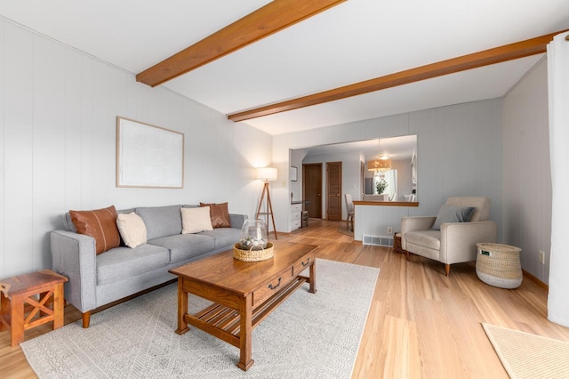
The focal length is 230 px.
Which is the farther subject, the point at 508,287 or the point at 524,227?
the point at 524,227

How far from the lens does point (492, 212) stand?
11.2 feet

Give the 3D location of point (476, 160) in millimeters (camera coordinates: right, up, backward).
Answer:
(2965, 445, -3490)

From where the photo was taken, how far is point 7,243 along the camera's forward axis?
188 cm

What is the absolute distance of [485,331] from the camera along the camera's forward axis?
64.1 inches

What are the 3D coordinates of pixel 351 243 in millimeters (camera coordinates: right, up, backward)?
(1306, -1046, -4406)

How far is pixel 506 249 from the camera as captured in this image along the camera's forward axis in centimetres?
241

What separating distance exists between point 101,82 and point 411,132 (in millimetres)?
4445

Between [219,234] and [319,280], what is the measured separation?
4.49ft

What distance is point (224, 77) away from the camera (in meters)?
2.82

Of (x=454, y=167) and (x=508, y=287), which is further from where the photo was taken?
(x=454, y=167)

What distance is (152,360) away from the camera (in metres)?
1.34

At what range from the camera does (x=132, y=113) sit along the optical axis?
2779 mm

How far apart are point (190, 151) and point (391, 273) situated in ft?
10.8

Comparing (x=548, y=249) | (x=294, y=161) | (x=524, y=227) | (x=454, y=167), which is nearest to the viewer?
(x=548, y=249)

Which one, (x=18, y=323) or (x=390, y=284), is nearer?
(x=18, y=323)

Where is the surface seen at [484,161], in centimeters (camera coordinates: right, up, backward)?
(305, 43, -345)

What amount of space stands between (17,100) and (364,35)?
3.07 m

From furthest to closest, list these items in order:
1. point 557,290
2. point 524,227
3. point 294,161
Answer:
point 294,161 → point 524,227 → point 557,290

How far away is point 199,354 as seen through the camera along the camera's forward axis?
140cm

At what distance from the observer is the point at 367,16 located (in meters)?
1.80

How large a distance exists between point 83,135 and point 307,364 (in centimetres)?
290

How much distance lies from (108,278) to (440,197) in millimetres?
4446
